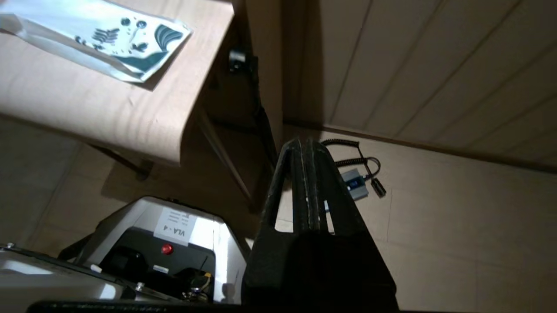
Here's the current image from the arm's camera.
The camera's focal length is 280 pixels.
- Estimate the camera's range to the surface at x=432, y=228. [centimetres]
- 95.3 cm
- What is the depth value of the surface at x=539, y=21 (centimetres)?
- 50.6 cm
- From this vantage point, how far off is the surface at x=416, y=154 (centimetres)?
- 105.1 cm
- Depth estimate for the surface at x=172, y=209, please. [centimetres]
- 86.4 cm
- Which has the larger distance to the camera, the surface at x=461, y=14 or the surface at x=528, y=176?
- the surface at x=528, y=176
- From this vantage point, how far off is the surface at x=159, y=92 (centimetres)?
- 30.1 cm
